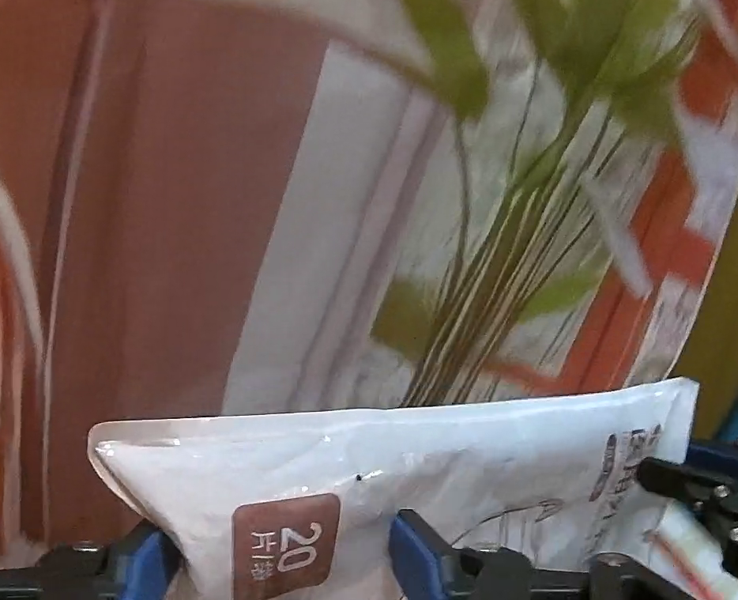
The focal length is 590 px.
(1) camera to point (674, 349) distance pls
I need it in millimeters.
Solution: about 471 millimeters
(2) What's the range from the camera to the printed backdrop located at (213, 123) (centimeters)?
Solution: about 26.1 centimeters
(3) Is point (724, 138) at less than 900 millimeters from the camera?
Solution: yes
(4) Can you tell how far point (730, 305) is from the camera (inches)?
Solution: about 22.8 inches
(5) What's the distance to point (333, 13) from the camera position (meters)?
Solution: about 0.262 meters
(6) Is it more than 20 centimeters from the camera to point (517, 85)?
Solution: yes
